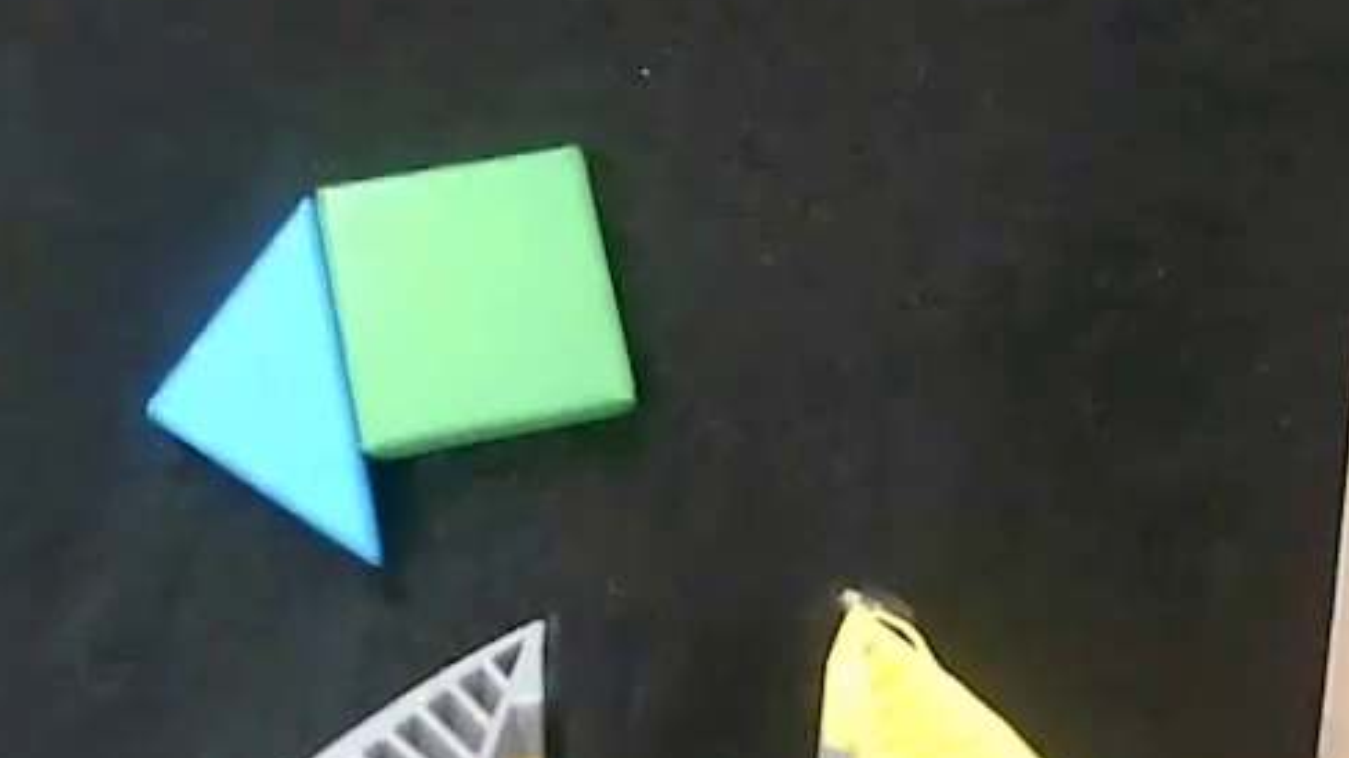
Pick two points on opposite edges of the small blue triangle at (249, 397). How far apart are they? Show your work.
Actual size ≈ 2.5 cm
Endpoints: (146, 418), (347, 379)
Apparent size = √((347 - 146)² + (418 - 379)²) = 205 px
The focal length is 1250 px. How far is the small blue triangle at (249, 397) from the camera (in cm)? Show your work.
Depth = focal length · actual size / apparent size = 1250 · 2.5 / 205 = 15.2 cm
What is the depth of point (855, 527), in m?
0.170
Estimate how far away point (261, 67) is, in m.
0.172
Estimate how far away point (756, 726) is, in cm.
16.5
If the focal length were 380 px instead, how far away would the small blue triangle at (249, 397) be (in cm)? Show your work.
Depth = focal length · actual size / apparent size = 380 · 2.5 / 205 = 4.6 cm
